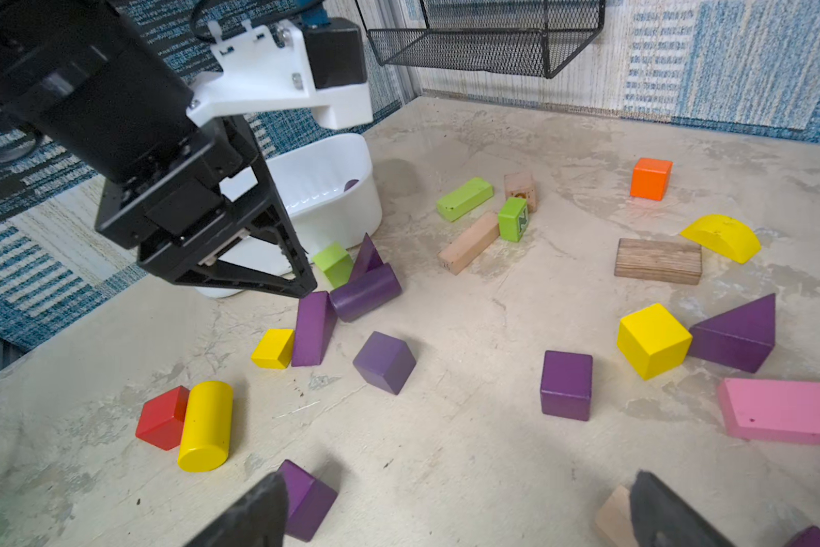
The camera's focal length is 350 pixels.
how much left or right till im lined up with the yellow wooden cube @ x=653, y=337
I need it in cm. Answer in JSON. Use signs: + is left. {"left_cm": -12.0}
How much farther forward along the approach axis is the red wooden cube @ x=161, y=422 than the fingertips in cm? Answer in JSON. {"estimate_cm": 13.3}
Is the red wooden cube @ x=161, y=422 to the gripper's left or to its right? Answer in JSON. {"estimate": "left"}
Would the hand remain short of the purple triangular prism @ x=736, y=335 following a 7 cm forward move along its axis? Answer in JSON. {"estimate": true}
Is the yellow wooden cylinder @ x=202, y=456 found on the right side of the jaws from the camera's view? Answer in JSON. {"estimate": false}
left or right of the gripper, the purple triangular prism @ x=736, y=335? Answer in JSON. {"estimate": "right"}
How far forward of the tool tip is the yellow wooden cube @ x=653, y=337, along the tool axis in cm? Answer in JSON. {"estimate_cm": 12.4}
